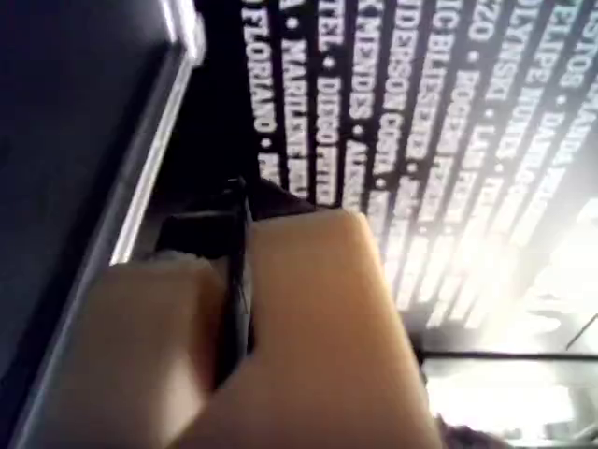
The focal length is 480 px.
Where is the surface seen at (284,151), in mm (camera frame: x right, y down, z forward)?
(-32, -138, 720)

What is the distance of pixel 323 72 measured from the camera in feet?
1.988

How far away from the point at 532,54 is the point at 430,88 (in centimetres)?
12.2

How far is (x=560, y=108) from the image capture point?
613 mm

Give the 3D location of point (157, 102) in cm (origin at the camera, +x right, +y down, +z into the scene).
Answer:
(-13.8, -13.0, 44.1)

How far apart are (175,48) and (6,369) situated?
0.335m

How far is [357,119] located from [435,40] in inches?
5.80

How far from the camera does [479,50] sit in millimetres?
561

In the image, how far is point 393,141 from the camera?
68.7cm

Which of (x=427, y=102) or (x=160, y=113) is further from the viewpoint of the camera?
(x=427, y=102)

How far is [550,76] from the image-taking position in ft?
1.897

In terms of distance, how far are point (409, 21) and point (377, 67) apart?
0.229 ft

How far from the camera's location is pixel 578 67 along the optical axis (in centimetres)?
56.6

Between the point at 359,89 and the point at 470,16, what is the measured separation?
157mm

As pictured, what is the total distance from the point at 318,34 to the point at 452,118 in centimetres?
21.6

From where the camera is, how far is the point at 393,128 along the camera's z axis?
2.191ft

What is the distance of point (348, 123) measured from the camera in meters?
0.667

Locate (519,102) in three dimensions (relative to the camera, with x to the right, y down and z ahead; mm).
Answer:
(277, -182, 612)

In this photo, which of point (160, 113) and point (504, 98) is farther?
point (504, 98)

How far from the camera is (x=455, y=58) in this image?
0.572 metres
